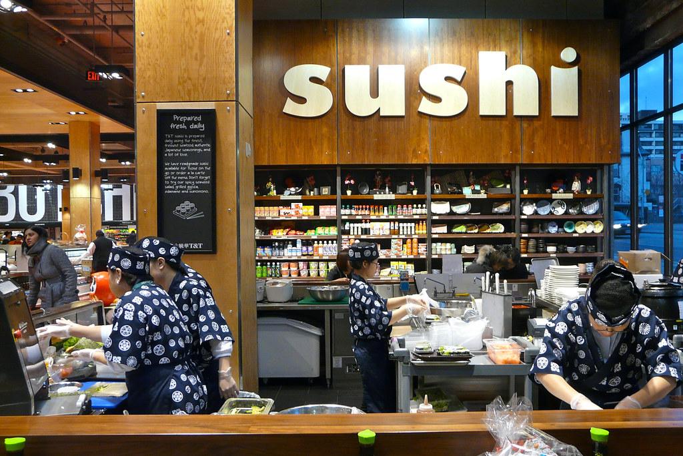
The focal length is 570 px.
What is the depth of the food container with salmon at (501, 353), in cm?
332.4
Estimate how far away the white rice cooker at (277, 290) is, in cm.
600.4
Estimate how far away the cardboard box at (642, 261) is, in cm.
509.4
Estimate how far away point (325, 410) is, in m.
2.17
